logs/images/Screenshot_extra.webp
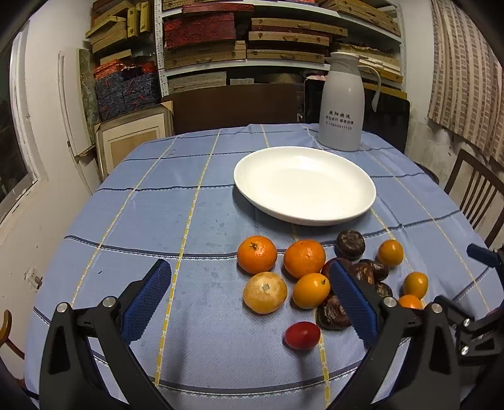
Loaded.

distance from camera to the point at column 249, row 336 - 0.16 m
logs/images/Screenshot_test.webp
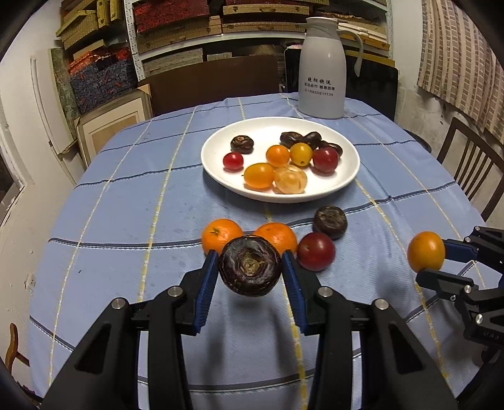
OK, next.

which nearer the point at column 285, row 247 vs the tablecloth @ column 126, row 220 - the point at column 285, row 247
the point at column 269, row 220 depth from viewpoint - 0.24 m
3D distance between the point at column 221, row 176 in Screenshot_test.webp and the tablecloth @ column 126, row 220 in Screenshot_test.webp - 0.16 m
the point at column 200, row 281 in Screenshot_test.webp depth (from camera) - 0.09 m
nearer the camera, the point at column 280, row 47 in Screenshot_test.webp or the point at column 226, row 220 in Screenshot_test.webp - the point at column 226, row 220 in Screenshot_test.webp
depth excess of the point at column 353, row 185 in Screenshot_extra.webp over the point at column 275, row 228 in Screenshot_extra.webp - 0.06 m
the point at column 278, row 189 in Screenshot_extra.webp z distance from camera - 0.34 m
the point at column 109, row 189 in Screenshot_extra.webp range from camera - 0.38 m
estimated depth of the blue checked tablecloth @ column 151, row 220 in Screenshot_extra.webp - 0.29 m
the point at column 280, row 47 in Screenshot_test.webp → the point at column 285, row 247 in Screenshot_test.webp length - 1.35 m
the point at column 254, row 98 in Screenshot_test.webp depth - 0.61 m
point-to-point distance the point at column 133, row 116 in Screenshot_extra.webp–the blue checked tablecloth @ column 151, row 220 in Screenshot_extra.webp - 1.15 m
